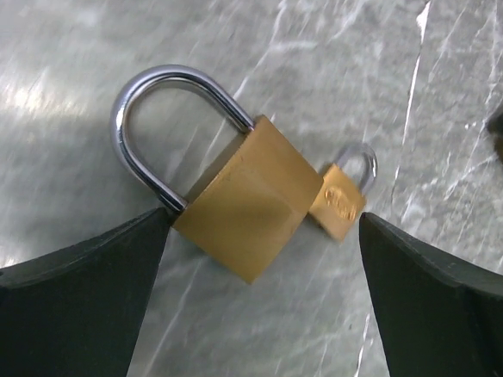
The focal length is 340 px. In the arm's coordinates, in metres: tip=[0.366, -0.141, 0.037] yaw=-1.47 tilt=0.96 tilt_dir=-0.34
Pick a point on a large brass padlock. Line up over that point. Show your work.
Large brass padlock: pixel (245, 207)
Going straight down, the gripper lands at: (254, 216)
Offset right in the image ≈ -0.005 m
Offset up in the image ≈ 0.004 m
Image right, in the arm's axes = (cos(yaw), sin(yaw)) = (cos(-1.47), sin(-1.47)) = (0.101, -0.995)
Image up, in the arm's axes = (-sin(yaw), cos(yaw)) = (0.995, 0.101)
Move = offset right × image right + offset up × image up = -0.005 × (0.101, -0.995) + 0.004 × (0.995, 0.101) = (0.003, 0.005) m
Target = tip + move = (0.366, -0.141) + (0.003, 0.005) = (0.369, -0.136) m
Distance to move = √(0.003² + 0.005²) = 0.006 m
Lined up before moving (within 0.02 m)? 0.006 < 0.02, so yes
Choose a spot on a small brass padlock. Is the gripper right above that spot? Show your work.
Small brass padlock: pixel (344, 194)
Going straight down, the gripper lands at: (254, 216)
Offset right in the image ≈ 0.062 m
Offset up in the image ≈ 0.007 m
Image right, in the arm's axes = (cos(yaw), sin(yaw)) = (cos(-1.47), sin(-1.47)) = (0.101, -0.995)
Image up, in the arm's axes = (-sin(yaw), cos(yaw)) = (0.995, 0.101)
Move = offset right × image right + offset up × image up = 0.062 × (0.101, -0.995) + 0.007 × (0.995, 0.101) = (0.013, -0.061) m
Target = tip + move = (0.366, -0.141) + (0.013, -0.061) = (0.379, -0.202) m
Distance to move = √(0.013² + (-0.061)²) = 0.062 m
Lined up (within 0.02 m)? 0.062 ≥ 0.02, so no
